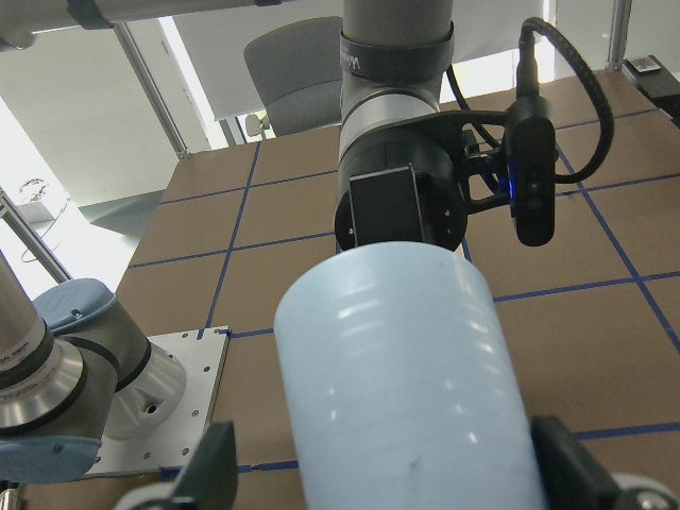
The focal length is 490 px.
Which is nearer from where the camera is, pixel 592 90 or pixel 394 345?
pixel 394 345

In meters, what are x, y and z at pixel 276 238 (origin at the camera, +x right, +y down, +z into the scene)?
(-0.138, -0.035, 1.043)

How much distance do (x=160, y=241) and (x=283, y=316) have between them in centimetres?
105.2

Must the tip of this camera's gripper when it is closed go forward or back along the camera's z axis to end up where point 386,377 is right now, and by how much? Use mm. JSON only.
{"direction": "back", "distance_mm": 29}

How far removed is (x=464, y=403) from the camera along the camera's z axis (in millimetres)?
128

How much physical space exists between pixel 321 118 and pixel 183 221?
1.071m

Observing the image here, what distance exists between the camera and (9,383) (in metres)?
0.479

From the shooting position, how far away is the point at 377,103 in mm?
325

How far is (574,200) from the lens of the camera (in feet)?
3.007

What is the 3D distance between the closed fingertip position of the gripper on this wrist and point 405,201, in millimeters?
96

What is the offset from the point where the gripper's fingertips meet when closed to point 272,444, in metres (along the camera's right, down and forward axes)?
(-0.109, 0.207, 0.530)

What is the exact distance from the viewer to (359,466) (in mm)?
121

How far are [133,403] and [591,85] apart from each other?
0.691 meters

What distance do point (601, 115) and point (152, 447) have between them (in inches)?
27.76

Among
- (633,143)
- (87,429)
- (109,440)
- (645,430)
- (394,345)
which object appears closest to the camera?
(394,345)

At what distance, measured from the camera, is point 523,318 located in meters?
0.749

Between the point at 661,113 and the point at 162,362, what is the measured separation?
1113mm

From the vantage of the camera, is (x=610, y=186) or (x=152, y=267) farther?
(x=152, y=267)

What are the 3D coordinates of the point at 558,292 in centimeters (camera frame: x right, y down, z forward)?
(33.7, 5.9, 77.0)

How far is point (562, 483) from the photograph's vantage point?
0.113 m

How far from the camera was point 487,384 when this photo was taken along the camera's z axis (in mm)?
134

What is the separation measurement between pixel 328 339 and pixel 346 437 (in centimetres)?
2.8

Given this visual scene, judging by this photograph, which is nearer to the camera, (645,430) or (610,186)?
(645,430)

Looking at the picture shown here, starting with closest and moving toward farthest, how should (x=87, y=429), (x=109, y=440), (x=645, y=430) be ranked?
(x=87, y=429)
(x=645, y=430)
(x=109, y=440)

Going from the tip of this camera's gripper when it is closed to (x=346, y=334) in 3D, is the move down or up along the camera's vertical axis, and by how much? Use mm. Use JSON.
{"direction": "up", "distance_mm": 35}

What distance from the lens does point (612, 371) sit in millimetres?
653

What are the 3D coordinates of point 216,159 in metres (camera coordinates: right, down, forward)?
(-0.351, -0.265, 1.378)
